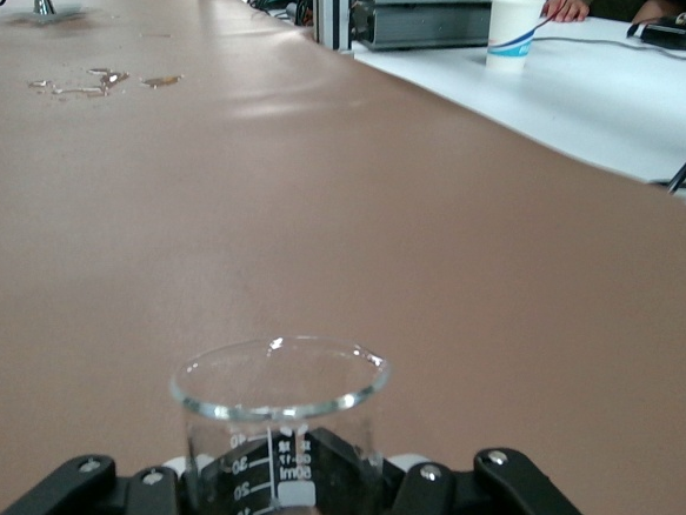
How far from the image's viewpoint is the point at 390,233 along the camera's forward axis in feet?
0.873

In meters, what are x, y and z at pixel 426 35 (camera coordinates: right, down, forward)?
(0.134, -0.357, 0.735)

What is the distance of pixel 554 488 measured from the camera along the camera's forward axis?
0.091 meters

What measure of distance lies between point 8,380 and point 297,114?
0.335 metres

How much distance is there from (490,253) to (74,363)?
0.207 meters

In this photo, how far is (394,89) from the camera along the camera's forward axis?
0.509 m

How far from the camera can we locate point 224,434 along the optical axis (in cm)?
9.4

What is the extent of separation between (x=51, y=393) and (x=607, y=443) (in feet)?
0.668

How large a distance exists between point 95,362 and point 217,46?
658 millimetres

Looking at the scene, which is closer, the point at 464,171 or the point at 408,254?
the point at 408,254

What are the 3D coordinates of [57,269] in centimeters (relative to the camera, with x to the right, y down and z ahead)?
(-15.0, 0.6, 23.4)

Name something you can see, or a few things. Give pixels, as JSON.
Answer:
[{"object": "beaker", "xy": [280, 421]}]

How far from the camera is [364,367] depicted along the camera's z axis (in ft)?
0.619

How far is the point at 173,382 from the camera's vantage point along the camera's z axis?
168 mm

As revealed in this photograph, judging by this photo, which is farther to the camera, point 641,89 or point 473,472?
point 641,89

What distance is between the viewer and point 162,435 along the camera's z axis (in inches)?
6.15

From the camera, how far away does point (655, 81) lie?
0.590 meters

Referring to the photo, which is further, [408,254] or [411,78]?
[411,78]
